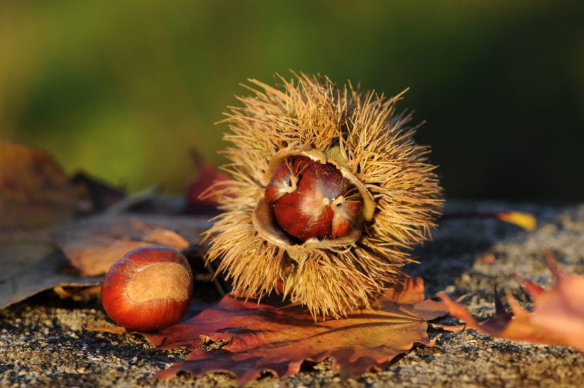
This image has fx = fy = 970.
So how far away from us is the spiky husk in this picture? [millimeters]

approximately 290 mm

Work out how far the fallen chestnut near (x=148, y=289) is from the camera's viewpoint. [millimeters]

approximately 287 mm

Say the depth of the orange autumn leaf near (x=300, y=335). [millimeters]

approximately 280 mm

